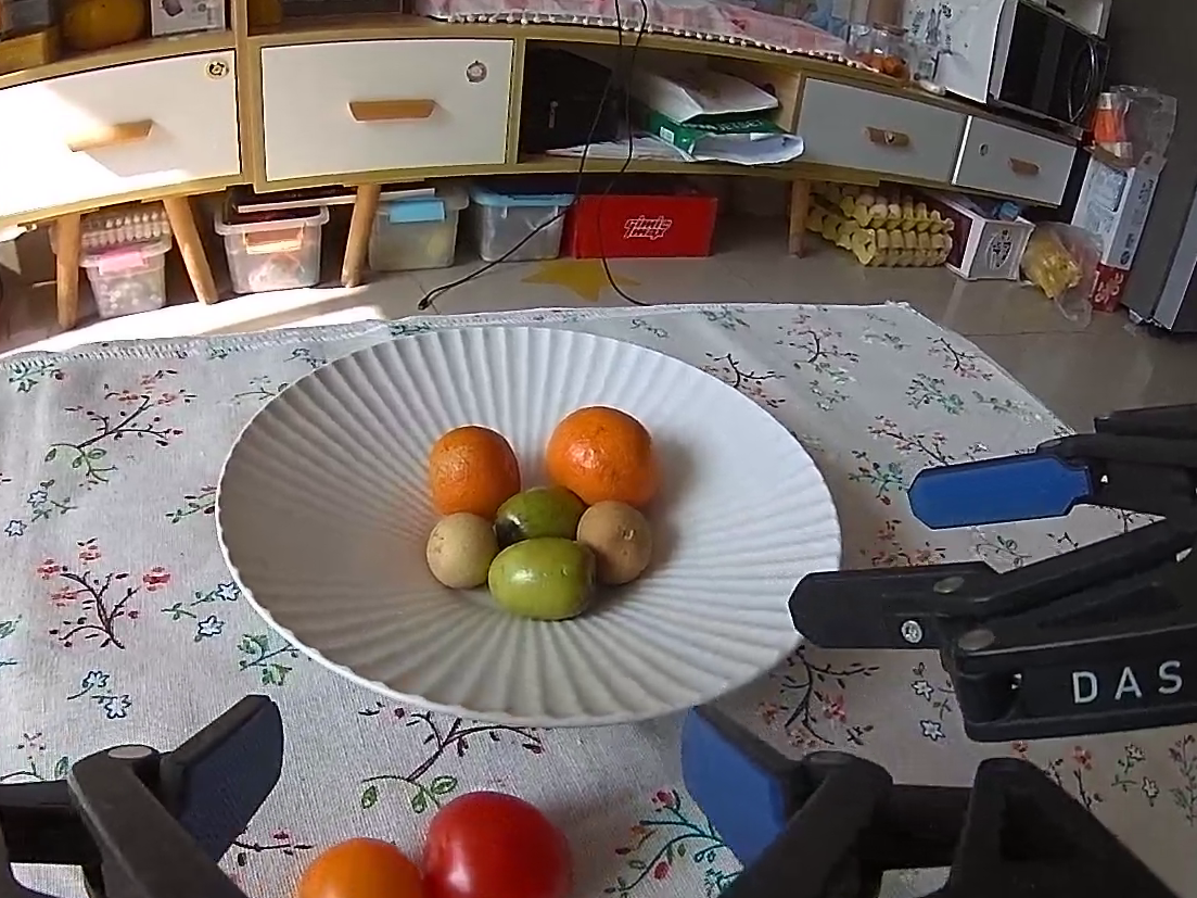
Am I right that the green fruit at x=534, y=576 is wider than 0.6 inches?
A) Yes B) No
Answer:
A) Yes
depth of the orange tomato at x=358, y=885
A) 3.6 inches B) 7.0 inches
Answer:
B) 7.0 inches
